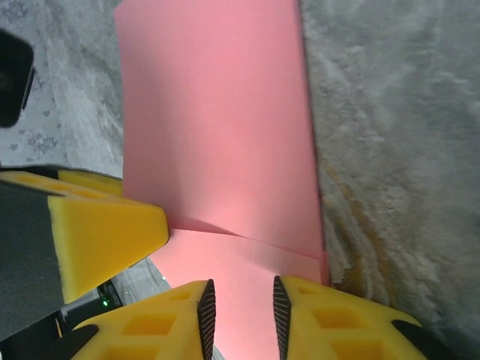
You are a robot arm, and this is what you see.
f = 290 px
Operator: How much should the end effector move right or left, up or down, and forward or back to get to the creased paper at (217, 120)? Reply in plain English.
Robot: Measured from the fingertips in the gripper frame, the creased paper at (217, 120) lies 0.9 cm to the left, 4.7 cm up and 3.2 cm forward.
